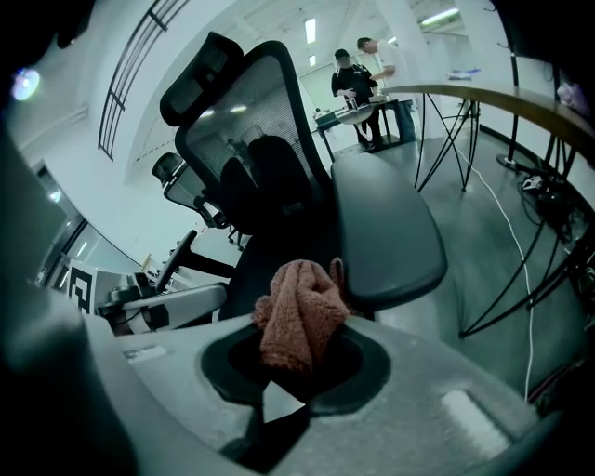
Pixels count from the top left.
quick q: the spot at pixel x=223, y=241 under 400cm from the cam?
yes

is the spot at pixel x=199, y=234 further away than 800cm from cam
no

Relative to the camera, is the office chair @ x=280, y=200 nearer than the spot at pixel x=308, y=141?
no

